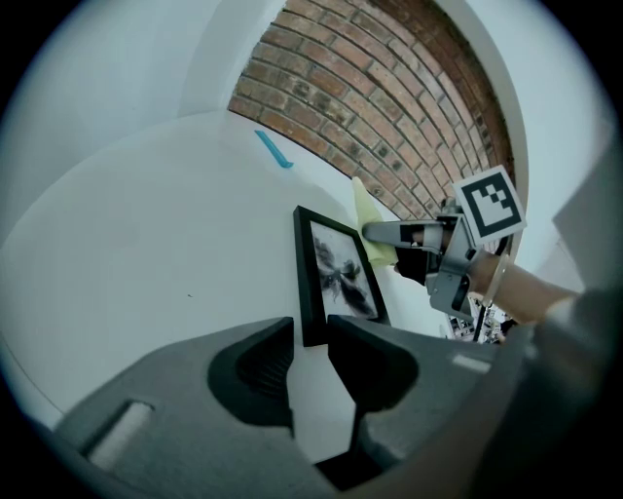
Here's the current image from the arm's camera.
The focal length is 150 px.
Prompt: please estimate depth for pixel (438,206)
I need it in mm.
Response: 563 mm or so.

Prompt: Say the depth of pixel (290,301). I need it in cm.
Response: Its depth is about 11.8 cm.

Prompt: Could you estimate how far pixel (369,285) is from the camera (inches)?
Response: I'd estimate 6.9 in.

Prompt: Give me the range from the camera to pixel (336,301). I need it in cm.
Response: The depth is 13.4 cm.

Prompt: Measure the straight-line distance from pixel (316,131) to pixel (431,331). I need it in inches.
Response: approx 23.8 in

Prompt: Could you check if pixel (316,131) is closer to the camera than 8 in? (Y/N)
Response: N

